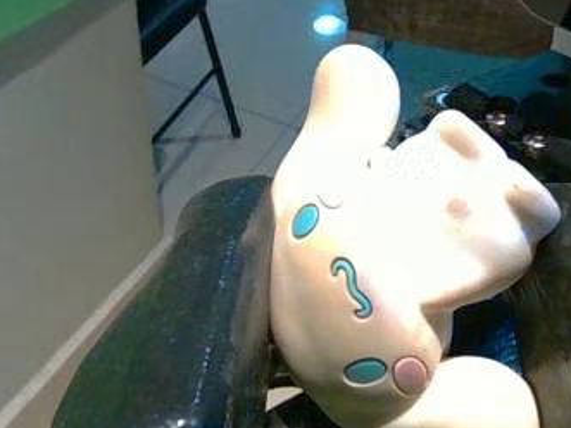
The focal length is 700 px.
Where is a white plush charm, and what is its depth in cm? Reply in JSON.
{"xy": [395, 237], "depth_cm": 8.2}
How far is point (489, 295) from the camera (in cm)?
8.6
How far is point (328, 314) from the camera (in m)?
0.077
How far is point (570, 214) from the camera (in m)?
0.088
